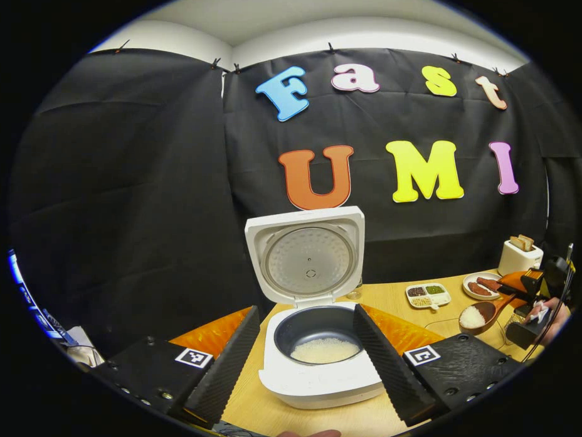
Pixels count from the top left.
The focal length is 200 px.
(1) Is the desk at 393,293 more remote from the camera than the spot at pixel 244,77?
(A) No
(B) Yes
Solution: (A) No
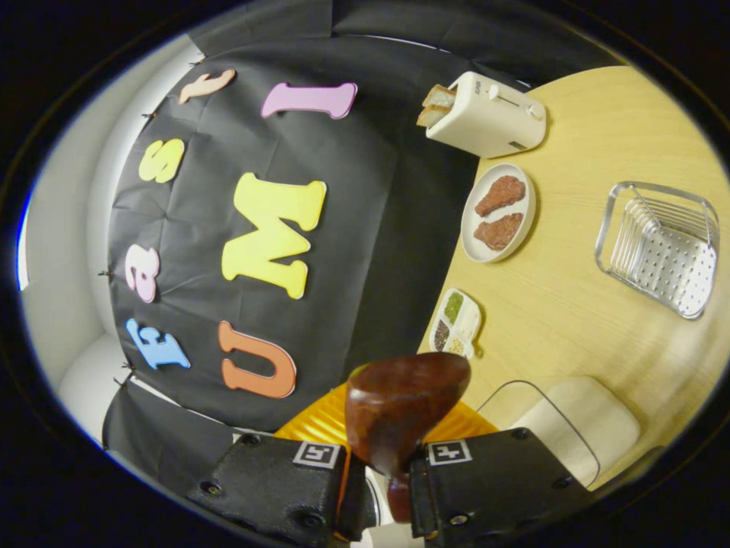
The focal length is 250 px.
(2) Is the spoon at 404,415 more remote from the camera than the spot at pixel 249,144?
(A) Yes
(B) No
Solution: (B) No
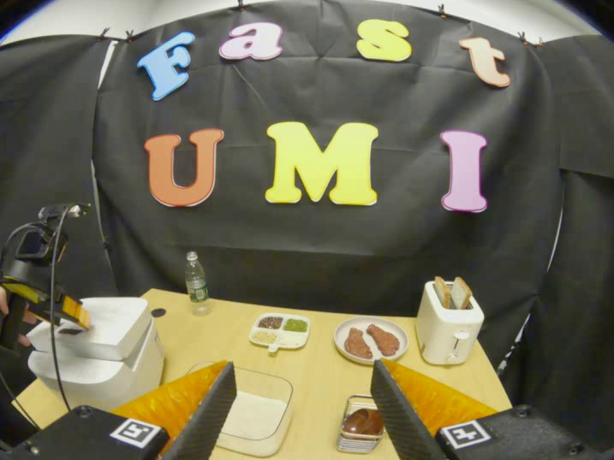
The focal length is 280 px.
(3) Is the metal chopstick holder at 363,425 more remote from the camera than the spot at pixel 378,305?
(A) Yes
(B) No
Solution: (B) No
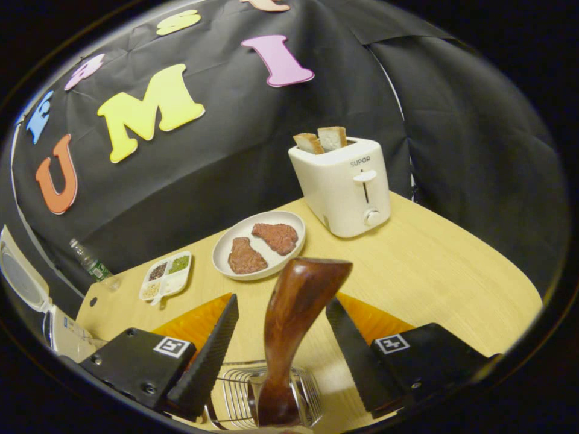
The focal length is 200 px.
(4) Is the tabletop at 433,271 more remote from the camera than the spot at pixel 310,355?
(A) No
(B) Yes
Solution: (B) Yes
